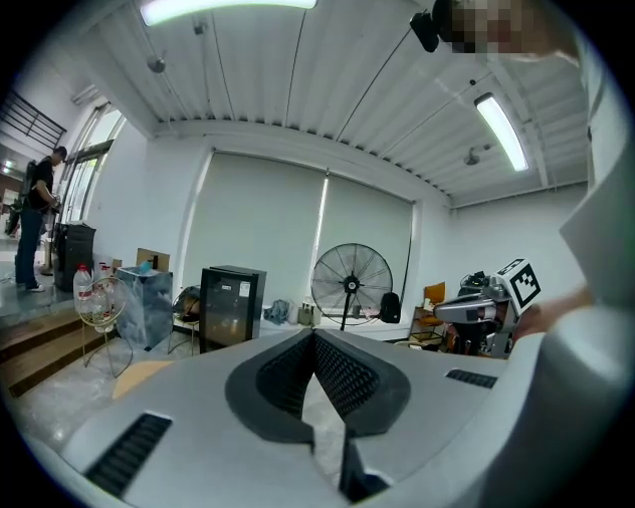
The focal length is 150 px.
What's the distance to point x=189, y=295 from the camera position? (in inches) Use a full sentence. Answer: Point x=189, y=295 is at a depth of 50.8 in.
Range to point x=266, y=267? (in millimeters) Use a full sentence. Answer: From where the picture was taken, point x=266, y=267 is about 1914 mm away.
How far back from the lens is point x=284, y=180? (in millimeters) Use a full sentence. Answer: The depth of point x=284, y=180 is 1952 mm.
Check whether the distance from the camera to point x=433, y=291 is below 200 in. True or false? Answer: True
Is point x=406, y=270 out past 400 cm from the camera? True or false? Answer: False
